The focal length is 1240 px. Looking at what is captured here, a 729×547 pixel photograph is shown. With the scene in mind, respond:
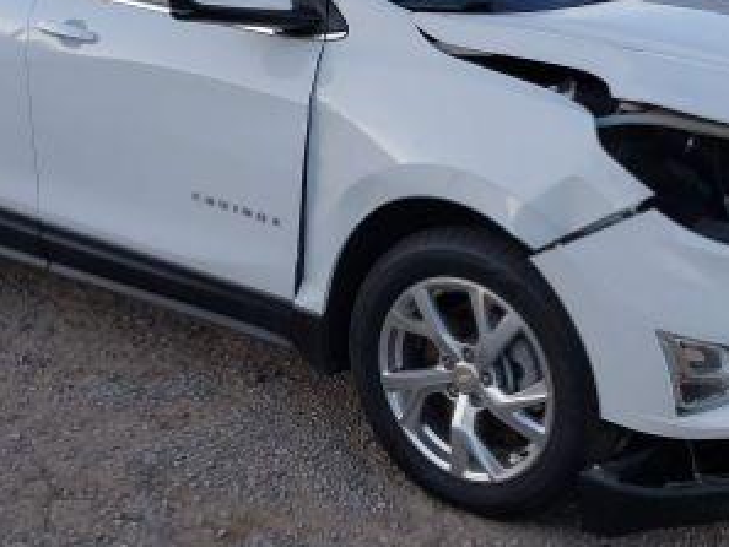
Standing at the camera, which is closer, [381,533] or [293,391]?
[381,533]

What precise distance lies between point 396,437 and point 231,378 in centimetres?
97

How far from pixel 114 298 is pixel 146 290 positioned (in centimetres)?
106

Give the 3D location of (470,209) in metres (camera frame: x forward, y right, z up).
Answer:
(3.11, 0.26, 0.16)

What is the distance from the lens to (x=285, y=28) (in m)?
3.36

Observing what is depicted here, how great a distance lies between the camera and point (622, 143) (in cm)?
294

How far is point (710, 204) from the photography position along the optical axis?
294 cm

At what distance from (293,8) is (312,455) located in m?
1.32

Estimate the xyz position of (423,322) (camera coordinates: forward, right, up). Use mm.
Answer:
(3286, 155, -128)

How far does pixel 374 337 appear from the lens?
338 centimetres

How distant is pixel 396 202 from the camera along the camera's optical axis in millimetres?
3248

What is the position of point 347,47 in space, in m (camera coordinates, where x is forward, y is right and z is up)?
(3.32, -0.05, 0.61)

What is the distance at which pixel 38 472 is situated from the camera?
363cm

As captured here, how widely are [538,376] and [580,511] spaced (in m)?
0.36

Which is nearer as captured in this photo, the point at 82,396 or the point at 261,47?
the point at 261,47

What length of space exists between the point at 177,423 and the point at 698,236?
1.83 m

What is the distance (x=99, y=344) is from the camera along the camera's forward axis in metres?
4.53

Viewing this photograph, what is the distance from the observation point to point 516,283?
9.98ft

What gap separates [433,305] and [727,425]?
2.62 ft

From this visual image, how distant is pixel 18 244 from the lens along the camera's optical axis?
4309 millimetres
